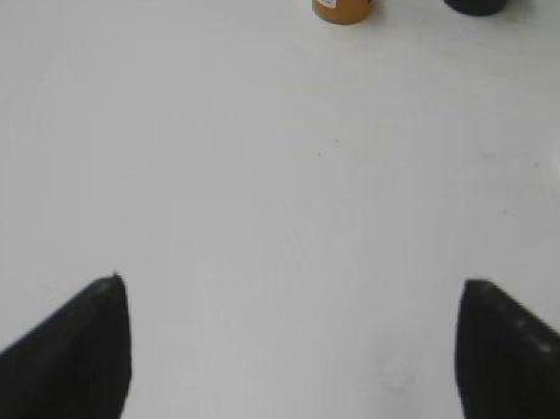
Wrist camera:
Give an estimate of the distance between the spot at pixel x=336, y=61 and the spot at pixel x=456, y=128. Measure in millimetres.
101
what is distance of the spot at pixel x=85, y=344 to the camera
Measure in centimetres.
10
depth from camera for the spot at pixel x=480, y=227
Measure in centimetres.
37
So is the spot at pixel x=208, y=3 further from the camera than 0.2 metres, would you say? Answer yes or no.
Yes
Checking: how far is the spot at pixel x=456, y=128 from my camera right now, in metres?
0.41
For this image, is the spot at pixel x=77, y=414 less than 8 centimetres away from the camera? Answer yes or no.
No
